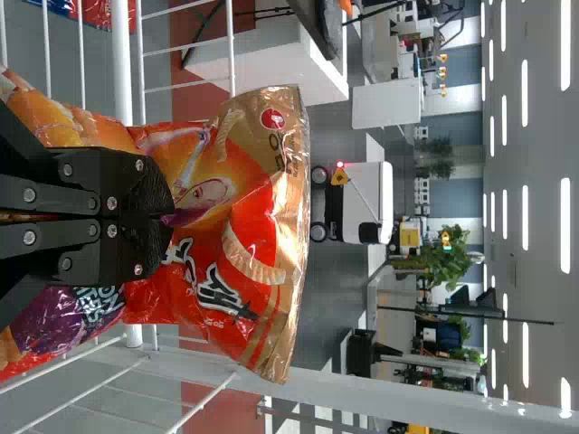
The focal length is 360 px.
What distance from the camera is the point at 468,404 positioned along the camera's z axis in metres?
0.188

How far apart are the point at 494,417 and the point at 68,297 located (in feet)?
0.713

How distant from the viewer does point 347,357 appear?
415.1cm

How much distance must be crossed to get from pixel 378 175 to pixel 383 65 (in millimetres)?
3092

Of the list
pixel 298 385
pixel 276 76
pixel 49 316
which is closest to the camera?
pixel 49 316

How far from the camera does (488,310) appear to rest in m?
4.995

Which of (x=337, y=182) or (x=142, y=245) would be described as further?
(x=337, y=182)

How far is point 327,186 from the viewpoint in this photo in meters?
3.238

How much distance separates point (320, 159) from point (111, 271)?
3.470 meters

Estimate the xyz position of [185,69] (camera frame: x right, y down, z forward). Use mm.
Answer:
(-525, -709, 1719)

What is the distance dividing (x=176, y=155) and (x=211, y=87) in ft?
6.111

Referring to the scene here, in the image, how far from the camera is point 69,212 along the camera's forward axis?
0.378 ft

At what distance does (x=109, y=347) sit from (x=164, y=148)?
0.195 metres

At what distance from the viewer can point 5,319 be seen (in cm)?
10.0

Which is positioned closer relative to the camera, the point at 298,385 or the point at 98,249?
the point at 98,249

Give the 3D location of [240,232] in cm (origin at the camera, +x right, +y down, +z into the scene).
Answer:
(-2.2, 0.7, 14.7)

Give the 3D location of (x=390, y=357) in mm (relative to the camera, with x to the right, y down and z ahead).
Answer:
(1163, 1722, 4266)

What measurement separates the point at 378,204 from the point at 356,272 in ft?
6.579

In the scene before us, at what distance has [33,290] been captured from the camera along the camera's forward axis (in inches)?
4.31

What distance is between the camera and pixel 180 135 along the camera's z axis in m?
0.181

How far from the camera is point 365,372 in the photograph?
13.317 feet

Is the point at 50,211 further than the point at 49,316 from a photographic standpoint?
No

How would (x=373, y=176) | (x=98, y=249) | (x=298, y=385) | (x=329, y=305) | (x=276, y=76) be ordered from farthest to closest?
(x=329, y=305) → (x=373, y=176) → (x=276, y=76) → (x=298, y=385) → (x=98, y=249)
